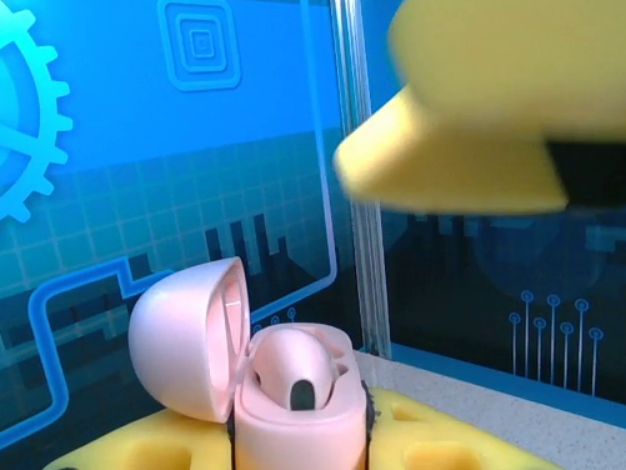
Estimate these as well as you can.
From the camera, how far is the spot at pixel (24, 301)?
About 490 millimeters.
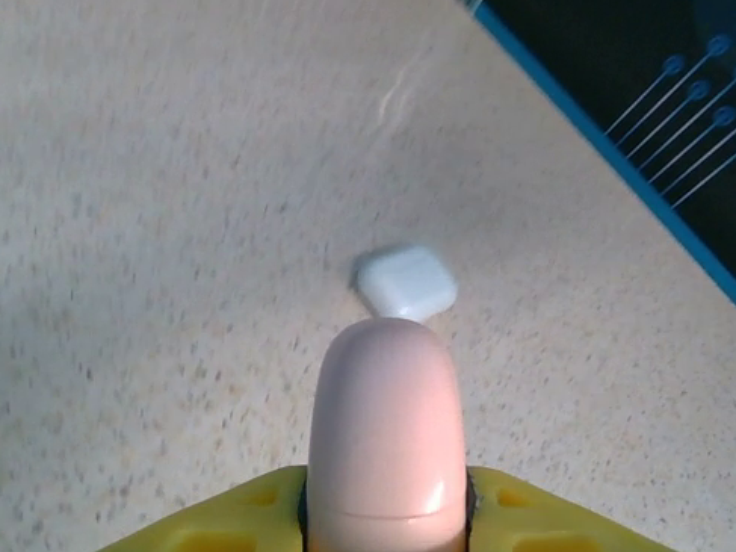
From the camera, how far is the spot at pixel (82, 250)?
About 269 millimeters.
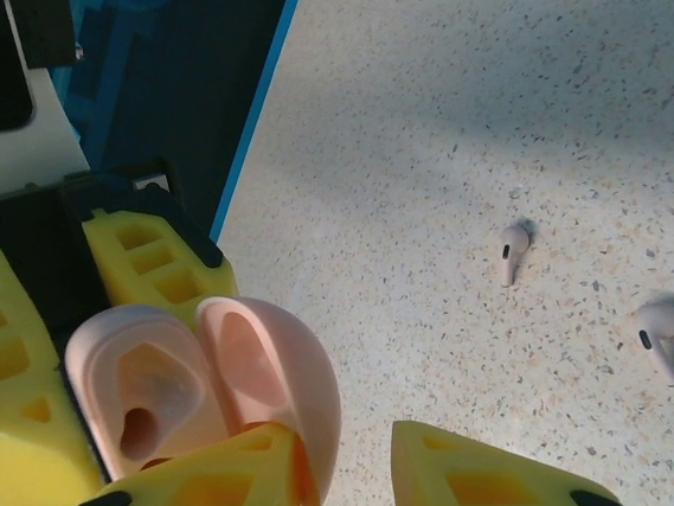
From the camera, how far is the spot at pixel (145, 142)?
About 665 millimeters.
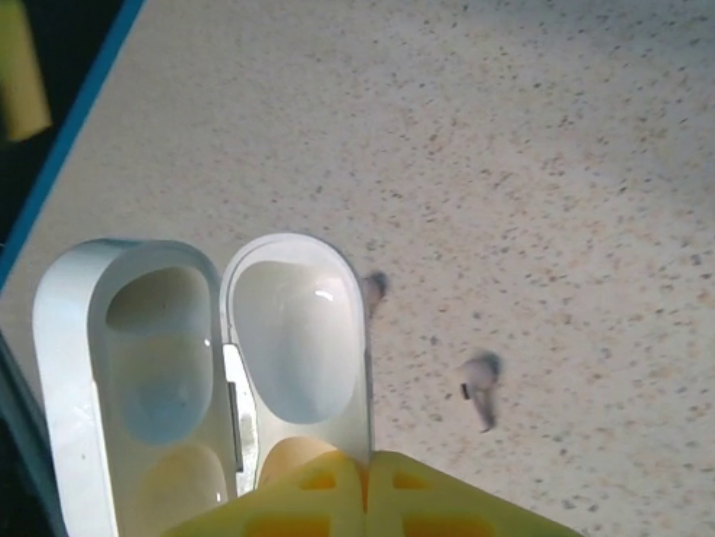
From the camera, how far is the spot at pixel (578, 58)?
About 286 millimeters.
